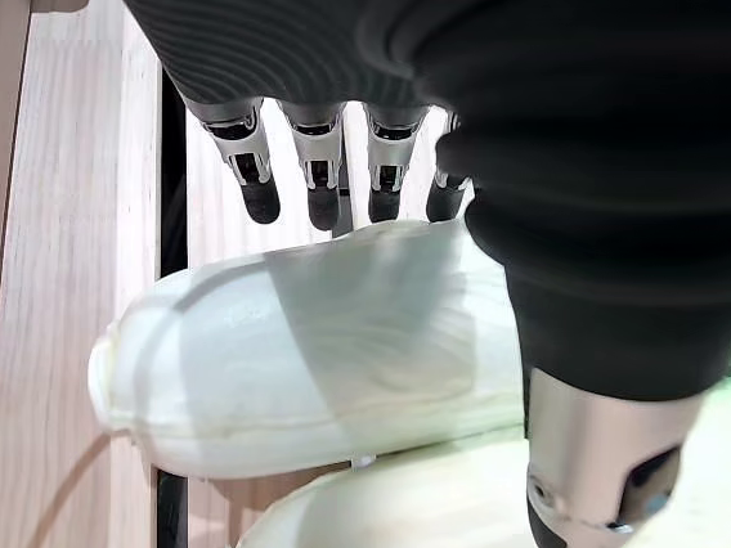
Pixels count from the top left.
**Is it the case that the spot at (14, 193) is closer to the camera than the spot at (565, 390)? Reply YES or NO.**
NO

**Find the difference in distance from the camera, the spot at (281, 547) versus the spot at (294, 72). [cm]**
3.0

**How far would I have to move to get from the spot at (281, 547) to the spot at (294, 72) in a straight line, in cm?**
12.1

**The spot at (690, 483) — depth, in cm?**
12.4

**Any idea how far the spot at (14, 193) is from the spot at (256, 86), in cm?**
19.5

